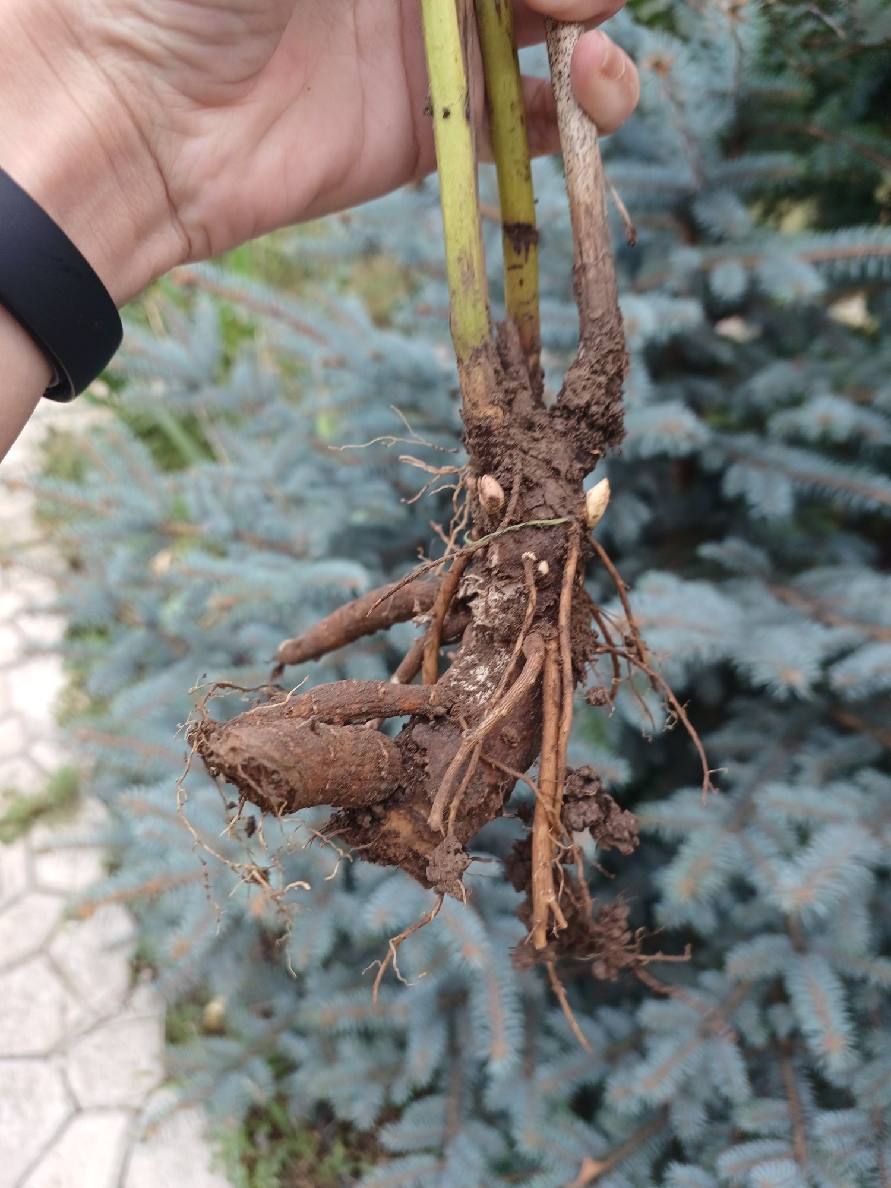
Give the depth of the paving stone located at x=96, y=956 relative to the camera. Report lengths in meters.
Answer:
It's 1.699 meters away.
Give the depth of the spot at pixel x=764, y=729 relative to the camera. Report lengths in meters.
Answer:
It's 1.208 meters away.
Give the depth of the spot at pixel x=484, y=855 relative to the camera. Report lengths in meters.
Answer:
It's 1.280 meters away.
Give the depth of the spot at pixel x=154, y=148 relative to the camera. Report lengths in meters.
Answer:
It's 0.980 meters away.
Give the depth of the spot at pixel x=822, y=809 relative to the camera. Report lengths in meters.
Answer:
It's 1.040 meters away.
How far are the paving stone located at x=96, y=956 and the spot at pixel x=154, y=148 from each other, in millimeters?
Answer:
It's about 1263 millimeters.
